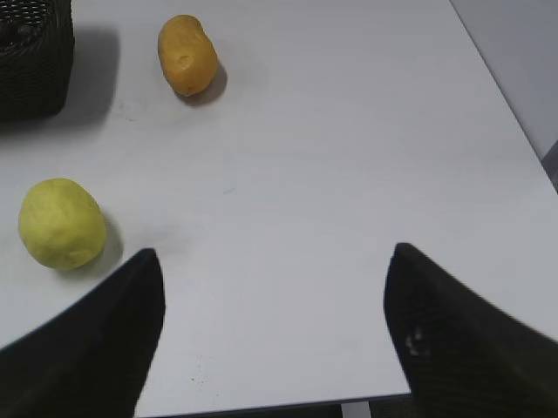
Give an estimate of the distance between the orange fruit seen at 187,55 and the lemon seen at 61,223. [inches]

7.7 inches

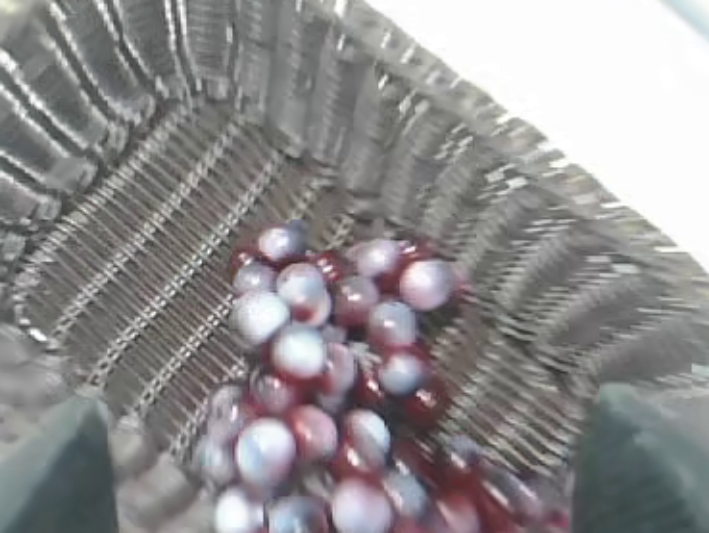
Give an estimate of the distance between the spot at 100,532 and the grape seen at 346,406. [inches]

9.9 inches

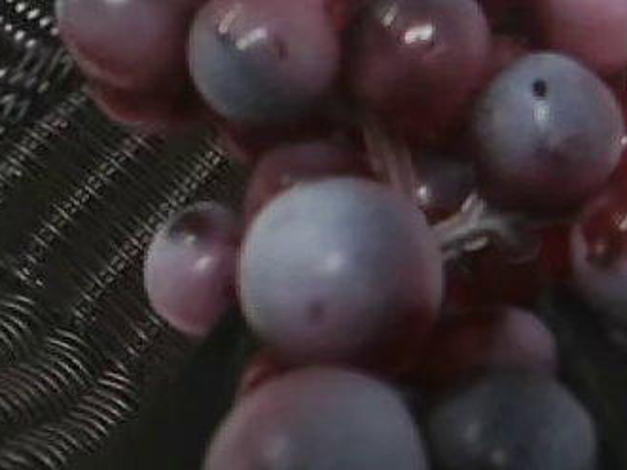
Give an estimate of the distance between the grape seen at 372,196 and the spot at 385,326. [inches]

0.5 inches

